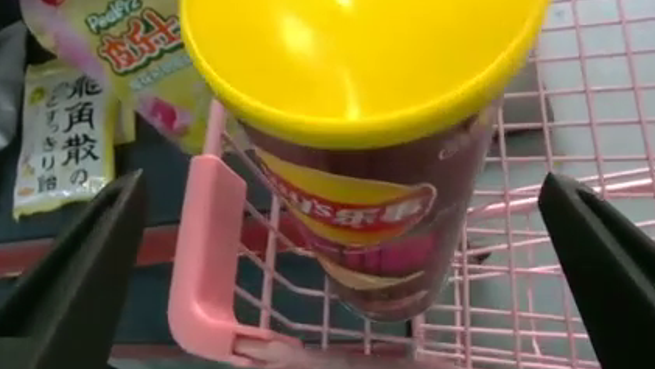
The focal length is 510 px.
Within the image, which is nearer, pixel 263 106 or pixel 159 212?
pixel 263 106

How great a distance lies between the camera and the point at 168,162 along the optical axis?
49.1 centimetres

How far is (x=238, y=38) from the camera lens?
91 millimetres

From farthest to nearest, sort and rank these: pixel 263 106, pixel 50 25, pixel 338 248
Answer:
pixel 50 25, pixel 338 248, pixel 263 106

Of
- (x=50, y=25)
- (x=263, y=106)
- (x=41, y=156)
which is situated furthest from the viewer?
(x=41, y=156)

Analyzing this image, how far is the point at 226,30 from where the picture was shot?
0.301ft

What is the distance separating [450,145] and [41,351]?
0.075 m

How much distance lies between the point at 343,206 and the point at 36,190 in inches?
19.34

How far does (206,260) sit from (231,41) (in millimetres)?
105

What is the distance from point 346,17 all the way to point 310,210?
0.052m

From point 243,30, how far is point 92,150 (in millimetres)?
467

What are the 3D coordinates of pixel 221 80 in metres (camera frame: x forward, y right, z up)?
(0.089, -0.019, 0.018)

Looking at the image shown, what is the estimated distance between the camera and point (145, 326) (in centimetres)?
87.5

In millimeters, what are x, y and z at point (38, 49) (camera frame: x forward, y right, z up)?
(628, -364, 170)

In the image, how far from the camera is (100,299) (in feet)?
0.290

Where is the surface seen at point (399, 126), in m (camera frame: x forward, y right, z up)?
(0.084, 0.012, 0.009)

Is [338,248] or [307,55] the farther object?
[338,248]

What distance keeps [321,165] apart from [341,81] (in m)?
0.018

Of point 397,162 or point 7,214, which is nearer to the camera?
point 397,162

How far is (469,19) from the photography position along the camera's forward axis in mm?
86

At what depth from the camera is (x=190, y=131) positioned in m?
0.438

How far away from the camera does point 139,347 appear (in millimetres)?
876

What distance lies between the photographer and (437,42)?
0.085 metres
